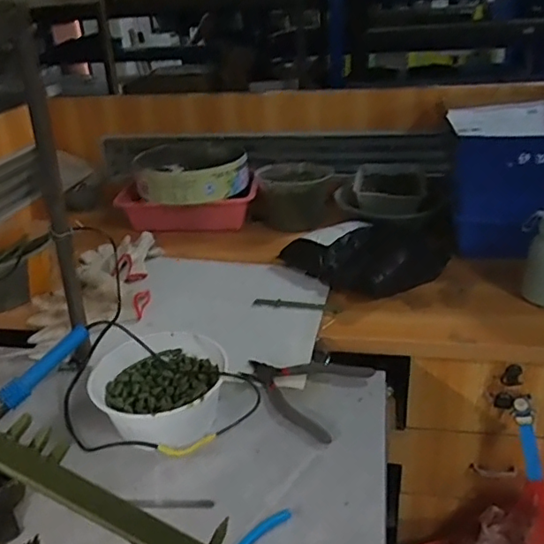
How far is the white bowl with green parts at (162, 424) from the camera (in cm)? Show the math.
Edge pixels: (86, 383), (222, 383)
True span across the line of sight ≈ 17.3 cm
Apparent span = 222 − 86 = 136 px
Focal length ≈ 540 px
Distance = focal length × true span / apparent span = 540 × 17.3 / 136 = 68.7 cm
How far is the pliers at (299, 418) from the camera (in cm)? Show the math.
Edge pixels: (252, 371), (375, 371)
True span across the line of sight ≈ 16.5 cm
Apparent span = 375 − 252 = 123 px
Distance = focal length × true span / apparent span = 540 × 16.5 / 123 = 72.4 cm
